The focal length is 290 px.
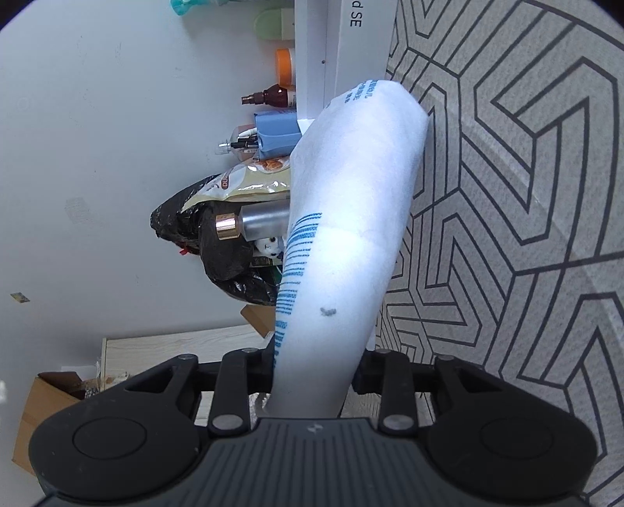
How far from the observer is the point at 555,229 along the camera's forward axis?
10.0cm

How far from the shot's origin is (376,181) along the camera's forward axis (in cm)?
11.6

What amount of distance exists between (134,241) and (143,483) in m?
0.99

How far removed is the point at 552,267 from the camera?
0.10m

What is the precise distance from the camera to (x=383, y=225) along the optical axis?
11.3 centimetres

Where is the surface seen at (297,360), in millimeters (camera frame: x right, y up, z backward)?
(-6, -32, -100)

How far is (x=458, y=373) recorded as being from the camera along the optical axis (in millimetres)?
77

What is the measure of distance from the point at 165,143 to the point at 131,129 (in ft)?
0.35

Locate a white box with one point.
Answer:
(335, 47)

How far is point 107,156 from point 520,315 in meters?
0.89

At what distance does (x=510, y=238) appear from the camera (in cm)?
13.4

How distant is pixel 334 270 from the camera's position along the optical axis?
10.5 cm

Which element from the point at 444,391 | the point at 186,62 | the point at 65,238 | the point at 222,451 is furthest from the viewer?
the point at 65,238

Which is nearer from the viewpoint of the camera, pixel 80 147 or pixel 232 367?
pixel 232 367

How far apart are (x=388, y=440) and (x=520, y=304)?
0.13m

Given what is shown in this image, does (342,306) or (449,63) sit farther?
(449,63)

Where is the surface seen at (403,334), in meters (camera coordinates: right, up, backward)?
(0.108, -0.077, -0.338)

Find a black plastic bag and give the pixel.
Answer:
(218, 250)

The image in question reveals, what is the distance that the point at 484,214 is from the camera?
15.4cm
